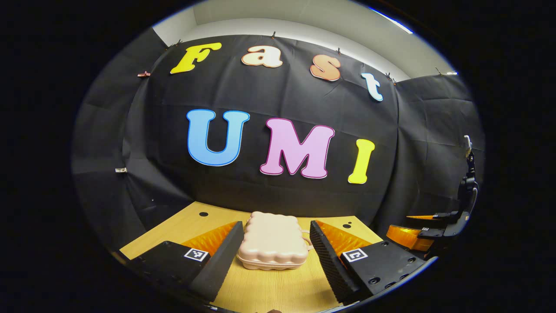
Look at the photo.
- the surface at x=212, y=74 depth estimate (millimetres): 589
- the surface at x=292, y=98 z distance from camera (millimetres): 675
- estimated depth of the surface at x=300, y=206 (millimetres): 785
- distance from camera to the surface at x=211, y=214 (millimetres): 721
